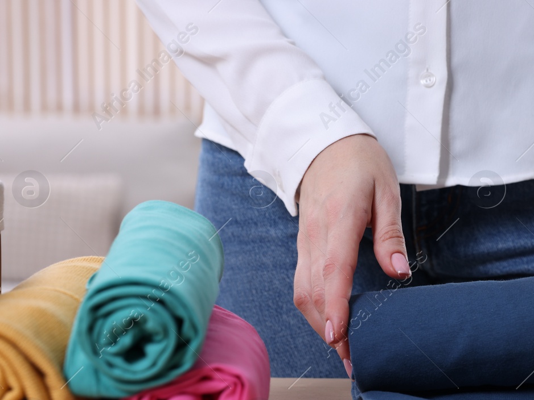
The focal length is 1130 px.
**Question:** am i right that the rolled turquoise fabric at (145, 304) is further from camera than the folded navy fabric at (496, 362)
**Answer:** Nope

**Question:** Find which of point (498, 140) and point (507, 340) lies farther from the camera.
**Answer:** Point (498, 140)

**Question:** is point (57, 33) more distant from the lens than the blue jeans
**Answer:** Yep

**Question:** How far from the camera would you say point (412, 201) is? [cm]
**Answer:** About 98.8 cm

**Question:** distance the blue jeans at (428, 237) and the folded navy fabric at (496, 362)
[cm]
**Answer:** About 24.0 cm

**Question:** Any idea how far point (412, 201) is from the rolled turquoise fabric at (145, 304)? [cm]
**Answer:** About 38.8 cm

**Question:** How far is point (507, 340) from point (57, 33)? [cm]
**Answer:** About 236.0 cm

